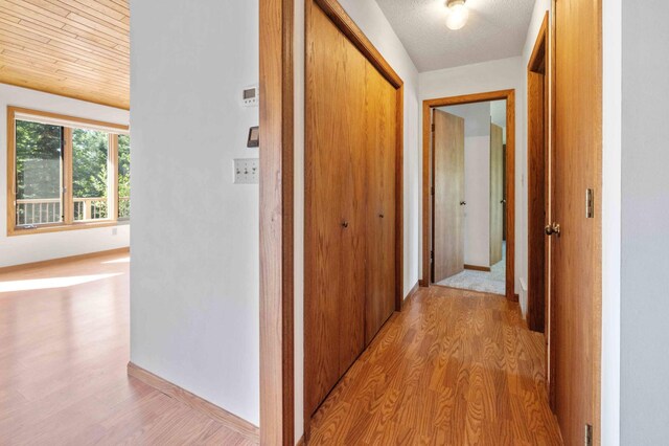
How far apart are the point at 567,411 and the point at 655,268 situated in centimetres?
91

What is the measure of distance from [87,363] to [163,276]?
930mm

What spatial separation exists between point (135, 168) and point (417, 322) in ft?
7.59

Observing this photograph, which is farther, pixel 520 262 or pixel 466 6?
pixel 520 262

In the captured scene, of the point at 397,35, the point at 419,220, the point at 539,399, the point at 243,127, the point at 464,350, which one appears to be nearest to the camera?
the point at 243,127

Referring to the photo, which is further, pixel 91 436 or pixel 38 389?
pixel 38 389

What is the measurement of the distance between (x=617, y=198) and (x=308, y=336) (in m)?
1.19

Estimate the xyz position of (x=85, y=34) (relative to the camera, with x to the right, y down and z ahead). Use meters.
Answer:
(-2.31, -1.75, 3.10)

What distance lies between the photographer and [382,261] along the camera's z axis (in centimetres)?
265

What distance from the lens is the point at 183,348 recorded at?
1689mm

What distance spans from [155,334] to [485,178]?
4275mm

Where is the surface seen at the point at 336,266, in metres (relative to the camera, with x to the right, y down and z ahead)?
(0.01, 0.24, 1.85)

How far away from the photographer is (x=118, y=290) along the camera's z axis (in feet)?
11.9

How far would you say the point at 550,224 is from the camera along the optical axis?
166cm

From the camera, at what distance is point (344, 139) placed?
1935mm

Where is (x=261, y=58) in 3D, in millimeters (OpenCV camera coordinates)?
(-279, -633, 1289)

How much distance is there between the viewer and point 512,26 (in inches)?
107

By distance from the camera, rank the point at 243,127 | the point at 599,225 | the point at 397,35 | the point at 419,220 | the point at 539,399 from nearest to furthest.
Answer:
the point at 599,225
the point at 243,127
the point at 539,399
the point at 397,35
the point at 419,220

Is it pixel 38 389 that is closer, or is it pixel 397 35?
pixel 38 389

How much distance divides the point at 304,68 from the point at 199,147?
608 mm

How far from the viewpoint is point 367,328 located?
233cm

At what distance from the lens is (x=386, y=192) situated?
274cm

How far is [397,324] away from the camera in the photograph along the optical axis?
9.08ft
